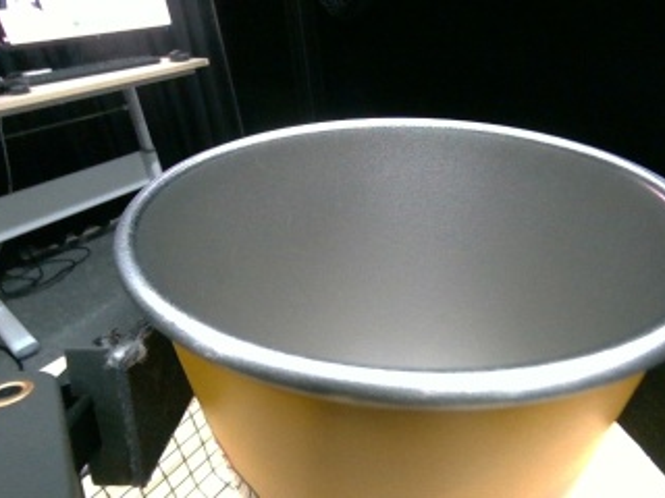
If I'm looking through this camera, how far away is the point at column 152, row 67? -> 1.54 m
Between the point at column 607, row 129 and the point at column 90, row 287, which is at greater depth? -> the point at column 90, row 287
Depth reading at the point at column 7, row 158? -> 1.73 m
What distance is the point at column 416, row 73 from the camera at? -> 1.26 m
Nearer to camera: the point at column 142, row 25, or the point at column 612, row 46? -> the point at column 612, row 46
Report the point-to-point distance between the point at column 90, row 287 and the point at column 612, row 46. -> 1.83 m
